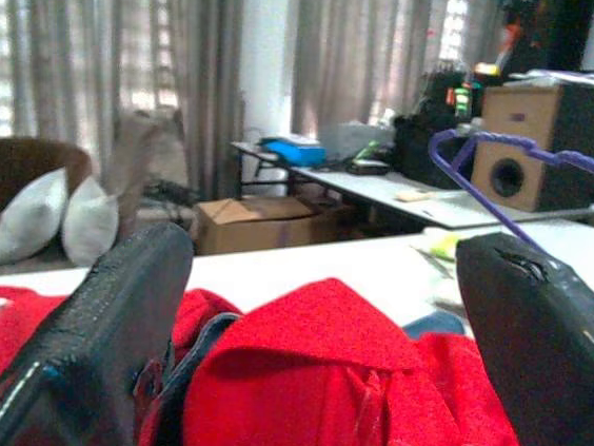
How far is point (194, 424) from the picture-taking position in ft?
0.549

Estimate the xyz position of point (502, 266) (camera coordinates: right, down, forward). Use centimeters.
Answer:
(3.9, 0.8, 8.1)

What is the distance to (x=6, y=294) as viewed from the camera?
0.734ft

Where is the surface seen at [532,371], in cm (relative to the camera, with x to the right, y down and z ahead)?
(4.0, 2.5, 7.3)

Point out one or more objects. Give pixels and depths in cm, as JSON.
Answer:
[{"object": "red shirt", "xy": [317, 382], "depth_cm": 19.1}]

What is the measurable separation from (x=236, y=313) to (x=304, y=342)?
42 mm

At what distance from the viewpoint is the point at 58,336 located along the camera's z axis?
0.059m

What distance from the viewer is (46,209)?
1.239m

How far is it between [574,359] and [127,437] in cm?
7.0

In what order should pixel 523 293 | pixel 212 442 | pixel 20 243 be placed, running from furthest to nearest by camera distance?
pixel 20 243 → pixel 212 442 → pixel 523 293

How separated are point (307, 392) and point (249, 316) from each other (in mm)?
43

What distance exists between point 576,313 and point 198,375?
0.465ft

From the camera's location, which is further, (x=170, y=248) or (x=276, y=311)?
(x=276, y=311)

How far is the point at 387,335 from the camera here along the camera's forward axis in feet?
0.805

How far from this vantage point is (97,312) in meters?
0.063

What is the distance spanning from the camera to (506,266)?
80 mm

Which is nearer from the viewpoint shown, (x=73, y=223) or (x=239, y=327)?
(x=239, y=327)

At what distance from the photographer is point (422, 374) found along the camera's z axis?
0.230m
